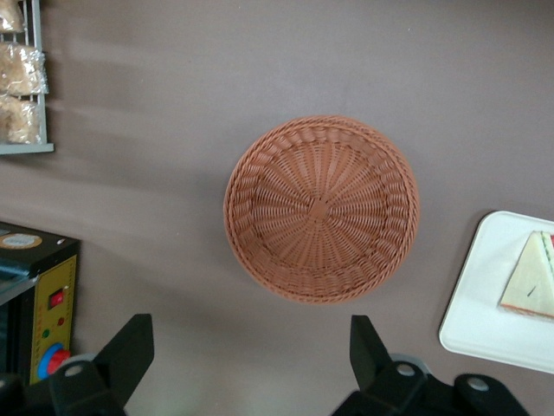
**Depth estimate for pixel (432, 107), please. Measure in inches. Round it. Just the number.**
20

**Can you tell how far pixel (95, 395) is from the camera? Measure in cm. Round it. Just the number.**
9

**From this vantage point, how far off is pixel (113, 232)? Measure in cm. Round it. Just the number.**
59

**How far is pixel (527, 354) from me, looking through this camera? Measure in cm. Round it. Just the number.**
60

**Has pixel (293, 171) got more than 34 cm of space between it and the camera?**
yes

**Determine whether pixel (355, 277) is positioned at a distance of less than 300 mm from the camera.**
no

